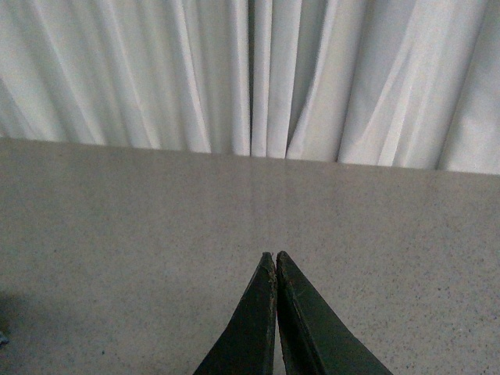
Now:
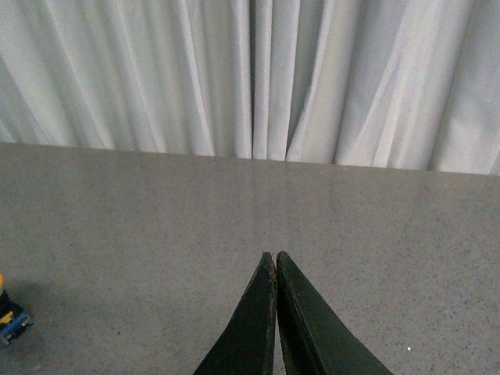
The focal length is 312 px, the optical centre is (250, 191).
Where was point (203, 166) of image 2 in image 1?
[199, 163]
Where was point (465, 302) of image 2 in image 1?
[481, 319]
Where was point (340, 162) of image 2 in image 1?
[343, 161]
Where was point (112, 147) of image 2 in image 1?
[103, 142]
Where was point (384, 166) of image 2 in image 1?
[390, 164]
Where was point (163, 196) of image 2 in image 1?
[156, 197]
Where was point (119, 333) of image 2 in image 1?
[103, 352]
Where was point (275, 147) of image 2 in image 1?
[275, 144]
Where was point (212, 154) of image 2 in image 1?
[208, 151]
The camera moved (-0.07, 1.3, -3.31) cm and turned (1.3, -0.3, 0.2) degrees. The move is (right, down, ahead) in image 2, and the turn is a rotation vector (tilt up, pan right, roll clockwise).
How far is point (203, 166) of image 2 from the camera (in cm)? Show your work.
In image 1: (199, 163)
Lens distortion: small
Corrected for the turn = (199, 163) rotated by (-1.3, 0.3, -0.2) degrees = (201, 170)
Disparity in y = 170 - 166 = 4 px, too small to triangulate
Estimated depth ≈ 66.9 cm
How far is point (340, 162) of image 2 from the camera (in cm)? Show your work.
In image 1: (343, 161)
Lens distortion: small
Corrected for the turn = (343, 161) rotated by (-1.3, 0.3, -0.2) degrees = (345, 168)
Disparity in y = 168 - 162 = 6 px, too small to triangulate
Estimated depth ≈ 64.7 cm
